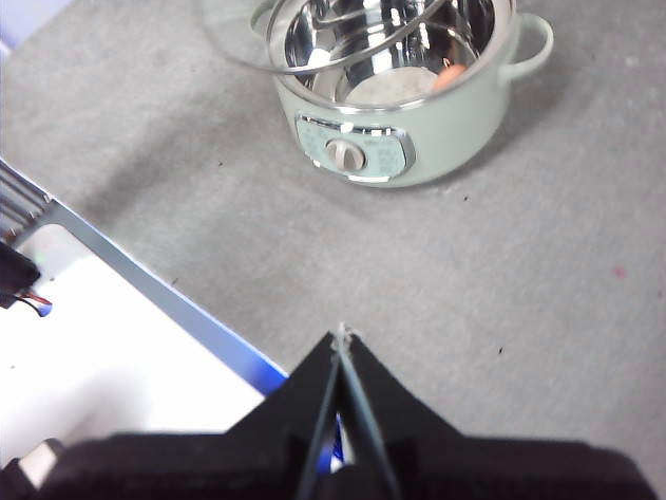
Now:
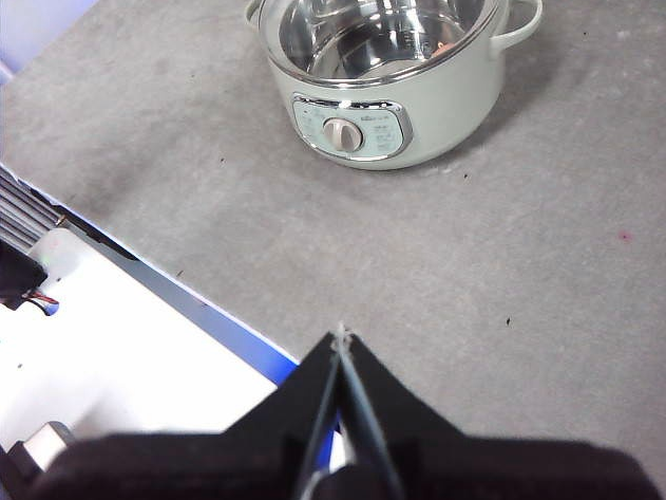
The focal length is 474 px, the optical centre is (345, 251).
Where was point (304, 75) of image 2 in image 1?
[308, 95]
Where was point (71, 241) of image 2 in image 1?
[65, 239]
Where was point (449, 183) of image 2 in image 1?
[448, 205]
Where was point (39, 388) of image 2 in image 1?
[31, 390]
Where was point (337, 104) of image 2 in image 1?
[340, 125]
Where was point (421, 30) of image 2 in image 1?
[429, 45]
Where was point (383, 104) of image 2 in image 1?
[387, 129]
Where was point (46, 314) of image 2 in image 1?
[39, 314]
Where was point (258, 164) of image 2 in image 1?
[257, 171]
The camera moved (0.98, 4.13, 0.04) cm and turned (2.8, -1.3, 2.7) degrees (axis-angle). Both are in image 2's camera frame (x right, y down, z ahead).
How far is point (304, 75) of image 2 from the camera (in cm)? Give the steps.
Same point in image 1: (308, 95)
Lens distortion: small
Corrected for the turn = (308, 95) rotated by (-2.8, 1.3, -2.7) degrees = (313, 122)
Parallax in y = 122 - 75 = 47 px
Pixels from centre = 122 - 251 = -129 px
Depth = (focal length * move down - pixels from centre * move ahead) / parallax = (474 * 4.13 - (-129) * 0.04) / 47 = (1957.62 - (-5.16)) / 47 = 1962.78 / 47 = 41.8 cm
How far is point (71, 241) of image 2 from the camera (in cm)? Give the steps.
Same point in image 1: (65, 239)
Lens distortion: small
Corrected for the turn = (65, 239) rotated by (-2.8, 1.3, -2.7) degrees = (79, 275)
Parallax in y = 275 - 241 = 34 px
Pixels from centre = 275 - 251 = 24 px
Depth = (focal length * move down - pixels from centre * move ahead) / parallax = (474 * 4.13 - 24 * 0.04) / 34 = (1957.62 - 0.96) / 34 = 1956.66 / 34 = 57.5 cm
